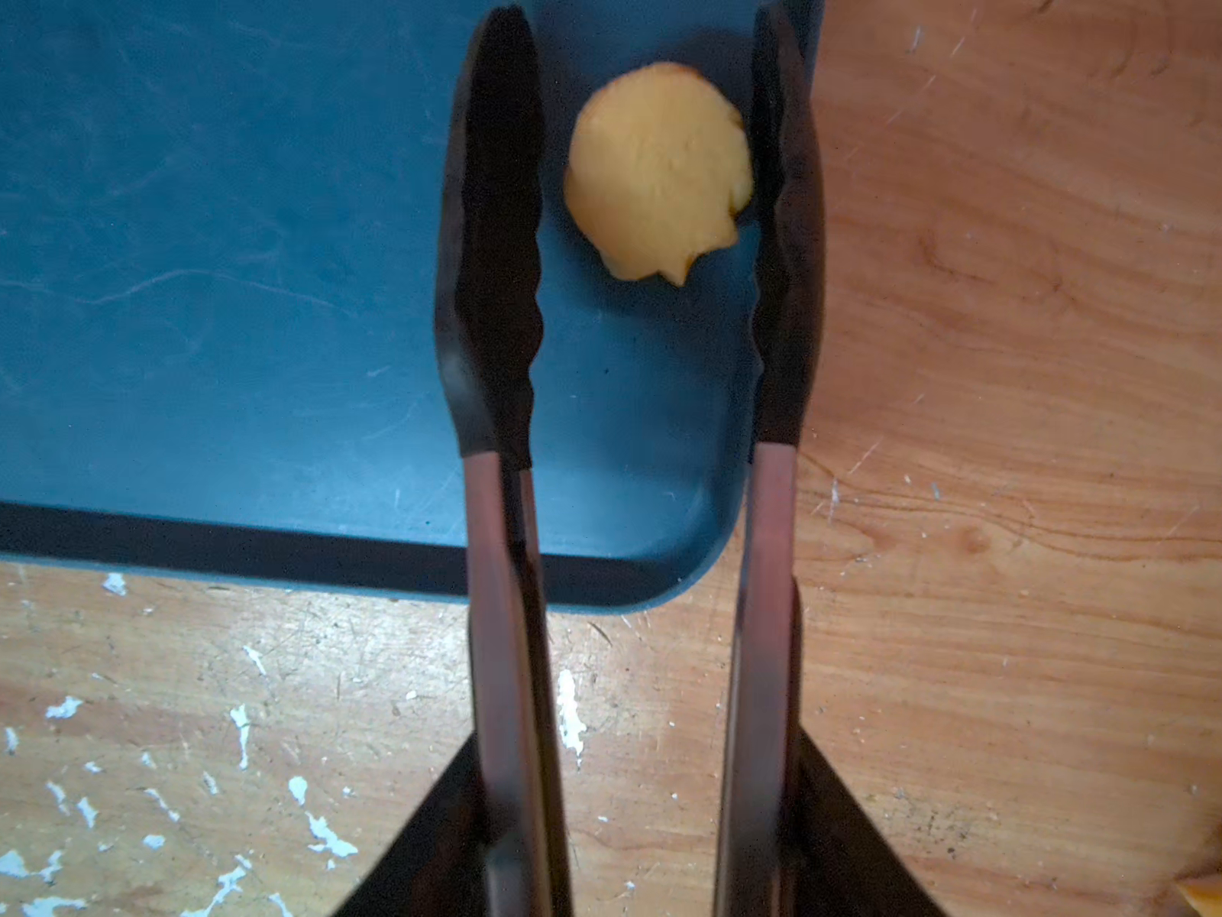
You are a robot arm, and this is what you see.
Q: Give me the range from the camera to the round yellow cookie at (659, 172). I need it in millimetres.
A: 106 mm
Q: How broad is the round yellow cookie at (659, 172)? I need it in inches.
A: 1.6 in
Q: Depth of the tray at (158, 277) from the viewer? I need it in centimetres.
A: 13.0 cm
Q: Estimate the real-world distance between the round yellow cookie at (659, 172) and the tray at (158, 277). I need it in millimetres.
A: 129 mm
